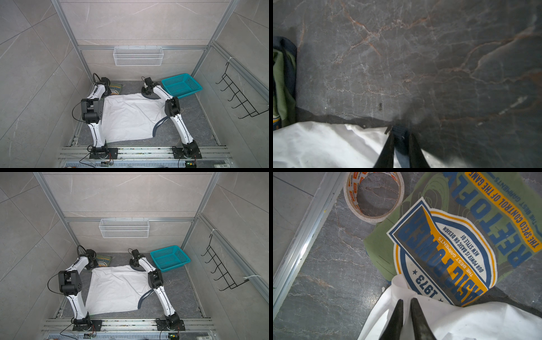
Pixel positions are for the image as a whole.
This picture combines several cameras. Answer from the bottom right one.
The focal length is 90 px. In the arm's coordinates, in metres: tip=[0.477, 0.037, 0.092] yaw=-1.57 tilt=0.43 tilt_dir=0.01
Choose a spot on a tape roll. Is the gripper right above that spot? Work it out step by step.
Tape roll: at (353, 208)
Spot straight below the gripper: (406, 307)
Offset right in the image ≈ -0.079 m
Offset up in the image ≈ 0.111 m
Image right, in the arm's axes = (cos(yaw), sin(yaw)) = (cos(-1.57), sin(-1.57)) = (0.001, -1.000)
Image up, in the arm's axes = (-sin(yaw), cos(yaw)) = (1.000, 0.001)
Move = offset right × image right + offset up × image up = -0.079 × (0.001, -1.000) + 0.111 × (1.000, 0.001) = (0.111, 0.079) m
New position = tip + move = (0.477, 0.037) + (0.111, 0.079) = (0.588, 0.116) m
Length of the move = √(0.111² + 0.079²) = 0.136 m
Lined up (within 0.02 m)? 0.136 ≥ 0.02, so no
